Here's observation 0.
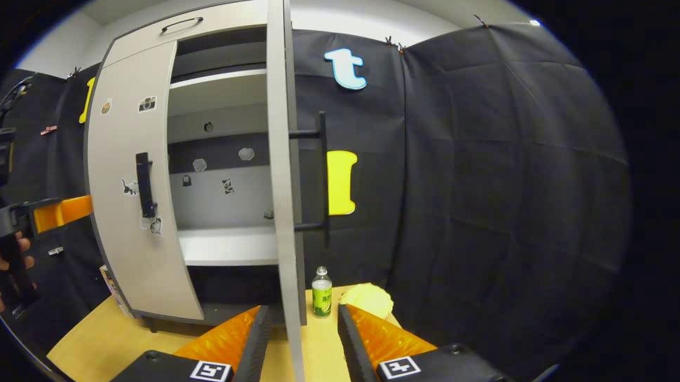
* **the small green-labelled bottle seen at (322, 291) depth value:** 21.4 in.
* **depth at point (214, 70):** 22.2 in.
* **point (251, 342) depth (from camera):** 2.7 in.
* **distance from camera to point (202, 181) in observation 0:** 23.6 in.
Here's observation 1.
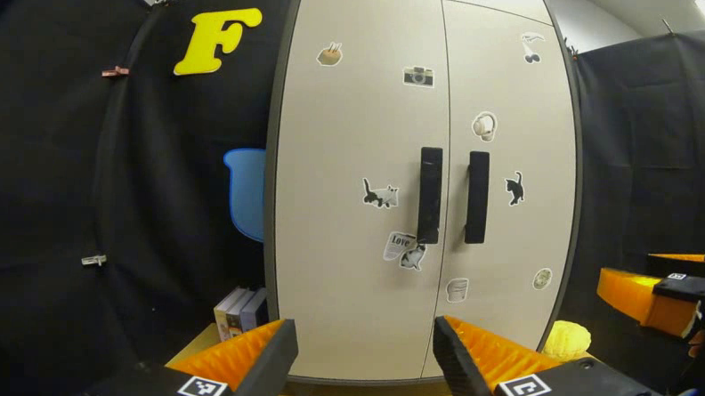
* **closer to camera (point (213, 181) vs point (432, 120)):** Point (432, 120).
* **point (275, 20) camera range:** 30.3 in.
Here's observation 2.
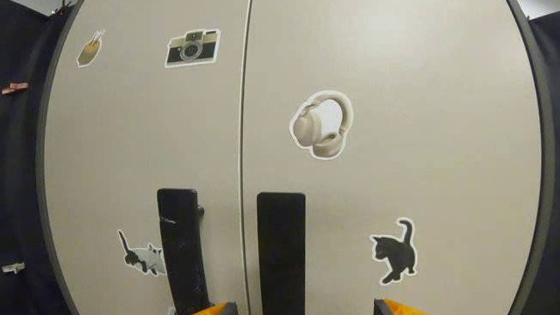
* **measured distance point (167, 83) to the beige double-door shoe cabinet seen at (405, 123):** 7.5 in.
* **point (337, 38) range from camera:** 7.5 in.
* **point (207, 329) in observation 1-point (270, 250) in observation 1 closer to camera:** Point (270, 250) in observation 1.
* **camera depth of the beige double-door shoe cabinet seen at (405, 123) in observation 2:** 7.2 in.
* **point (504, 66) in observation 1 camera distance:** 15.1 in.
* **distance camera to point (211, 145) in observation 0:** 23.3 in.
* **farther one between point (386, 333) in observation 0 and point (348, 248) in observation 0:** Point (348, 248) in observation 0.
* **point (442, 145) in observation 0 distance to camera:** 35.8 in.
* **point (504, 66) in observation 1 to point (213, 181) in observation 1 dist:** 32.4 in.
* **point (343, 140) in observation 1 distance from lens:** 15.9 in.
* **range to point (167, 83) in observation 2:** 8.3 in.
